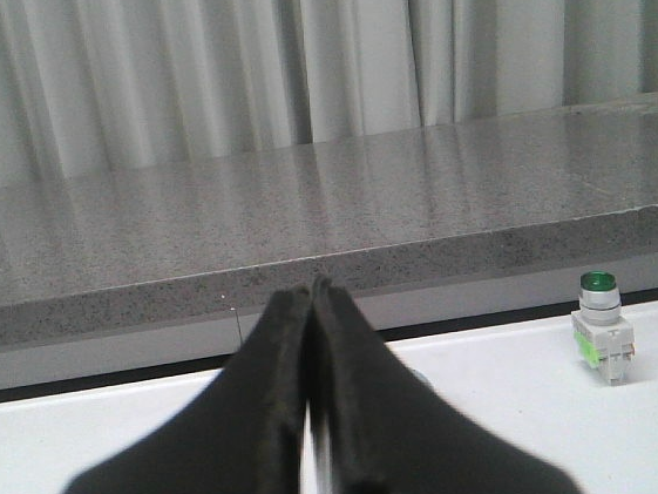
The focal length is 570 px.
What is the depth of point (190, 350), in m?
0.550
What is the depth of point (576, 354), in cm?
48.6
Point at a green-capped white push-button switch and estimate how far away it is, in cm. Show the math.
Pixel: (602, 326)
Edges: (583, 275), (621, 382)
Size in pixels = sqrt((621 - 583)^2 + (382 - 275)^2) = 114 px
Actual size: about 8.6 cm
Depth = focal length * actual size / size in pixels = 570 * 8.6 / 114 = 43.0 cm
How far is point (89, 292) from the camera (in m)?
0.523
